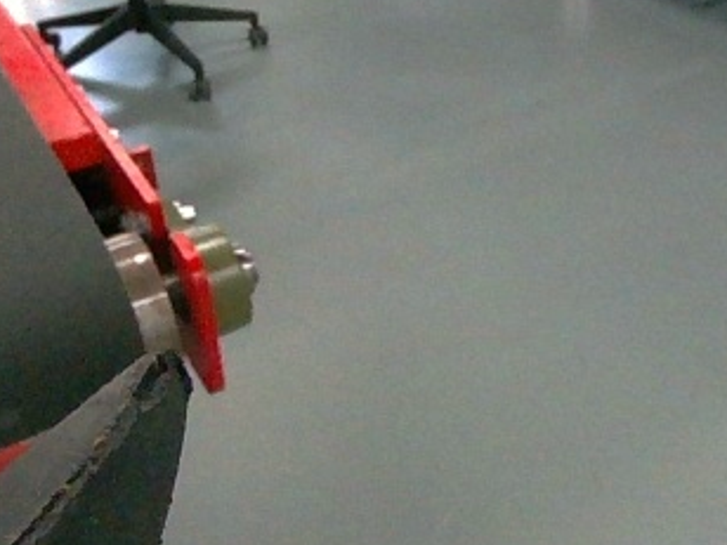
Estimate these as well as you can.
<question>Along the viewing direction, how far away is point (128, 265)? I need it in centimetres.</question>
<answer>About 53.3 cm.</answer>
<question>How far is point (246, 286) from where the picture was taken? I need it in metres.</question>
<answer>Roughly 0.533 m from the viewpoint.</answer>
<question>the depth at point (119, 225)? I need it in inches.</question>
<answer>That's 23.6 in.</answer>
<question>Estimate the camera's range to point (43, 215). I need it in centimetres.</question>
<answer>I'd estimate 55.3 cm.</answer>
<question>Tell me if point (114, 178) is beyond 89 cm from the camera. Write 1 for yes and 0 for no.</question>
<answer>0</answer>
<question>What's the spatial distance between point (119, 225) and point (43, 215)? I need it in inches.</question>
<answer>Somewhere around 2.2 in.</answer>
